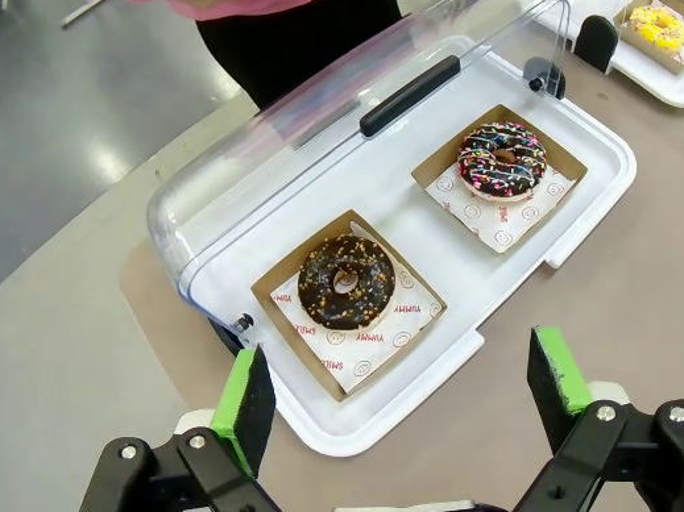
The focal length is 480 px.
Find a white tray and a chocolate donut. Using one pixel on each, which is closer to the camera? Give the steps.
White tray: pixel (364, 177), depth ≈ 52.8 cm
Chocolate donut: pixel (355, 256), depth ≈ 44.1 cm
Depths: 44.1 < 52.8
Closer: chocolate donut
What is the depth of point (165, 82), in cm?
198.6
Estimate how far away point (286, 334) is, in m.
0.423
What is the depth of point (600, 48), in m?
0.563
